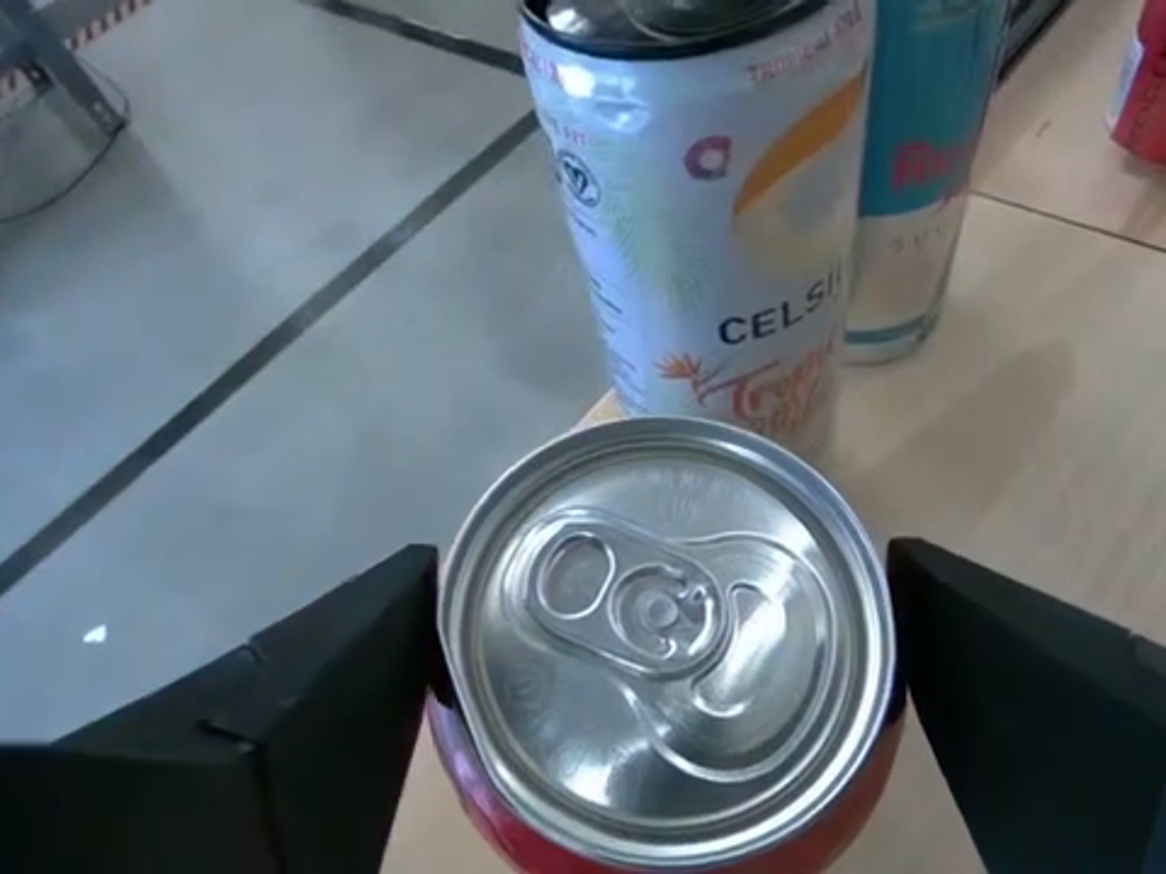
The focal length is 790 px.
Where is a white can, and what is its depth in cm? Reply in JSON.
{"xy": [700, 95], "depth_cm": 11.3}
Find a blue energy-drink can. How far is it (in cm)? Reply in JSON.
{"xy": [900, 258], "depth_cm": 21.7}
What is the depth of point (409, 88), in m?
2.228
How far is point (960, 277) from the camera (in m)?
0.270
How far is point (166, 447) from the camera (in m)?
1.627
